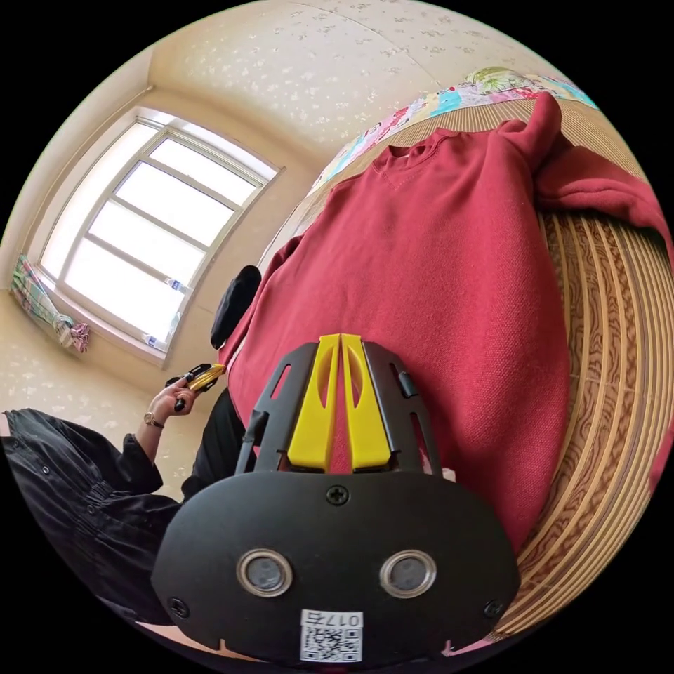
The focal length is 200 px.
<question>Is pixel <230, 298> further away from the camera than pixel <255, 186>?</question>
<answer>no</answer>
<question>distance pixel <202, 299> and pixel <230, 298>
Round it. Don't use digits.</question>
<answer>three feet</answer>
<question>What depth would a depth sensor at the camera report for pixel <259, 208>? Round it. Don't use digits.</question>
<answer>five feet</answer>
<question>How far is pixel <183, 243> from me, looking through this camera? Round it. Don't use digits.</question>
<answer>four feet</answer>
<question>i need the depth for pixel <202, 299>
Round it. Don't use digits.</question>
<answer>four feet</answer>
<question>Next, the distance between pixel <255, 186> and pixel <186, 328>. Round it. Don't use digits.</question>
<answer>five feet</answer>
<question>Report the depth value at pixel <187, 208>. Round it. Don't use digits.</question>
<answer>four feet</answer>
<question>How far is pixel <186, 328> from me, looking through this camera? Round it. Don't use digits.</question>
<answer>four feet</answer>
